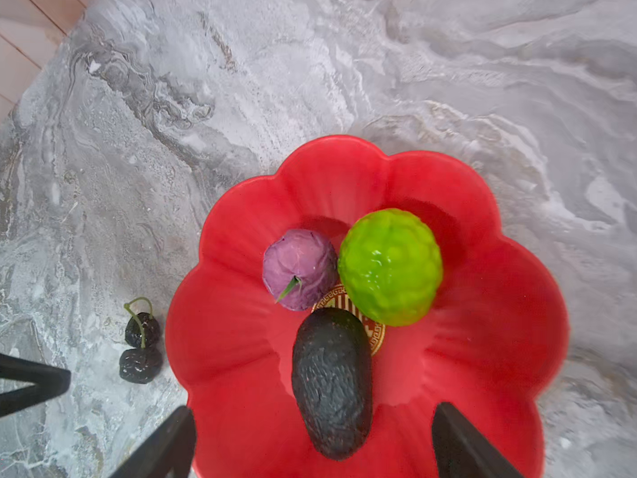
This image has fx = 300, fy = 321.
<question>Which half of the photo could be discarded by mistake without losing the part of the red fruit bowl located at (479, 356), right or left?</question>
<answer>Left</answer>
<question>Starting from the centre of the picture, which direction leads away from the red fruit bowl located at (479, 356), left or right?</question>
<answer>Left</answer>
